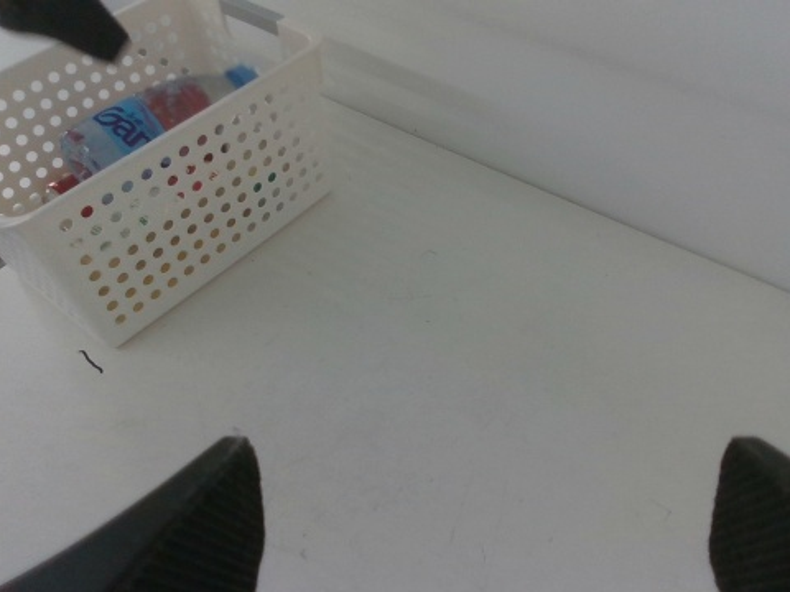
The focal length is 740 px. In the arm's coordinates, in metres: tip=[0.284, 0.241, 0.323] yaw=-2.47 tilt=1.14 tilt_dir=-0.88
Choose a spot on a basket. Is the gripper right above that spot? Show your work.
Basket: pixel (116, 247)
Spot straight below the gripper: below the image
Gap right in the image ≈ -0.240 m
Gap up in the image ≈ 0.312 m
Image right, in the arm's axes = (cos(yaw), sin(yaw)) = (cos(-2.47), sin(-2.47)) = (-0.783, -0.622)
Image up, in the arm's axes = (-sin(yaw), cos(yaw)) = (0.622, -0.783)
Move = gap right × image right + gap up × image up = -0.240 × (-0.783, -0.622) + 0.312 × (0.622, -0.783) = (0.382, -0.095) m
Goal = tip + move = (0.284, 0.241) + (0.382, -0.095) = (0.666, 0.146) m
Distance to move = √(0.382² + (-0.095)²) = 0.394 m
Lined up (within 0.02 m)? 0.394 ≥ 0.02, so no
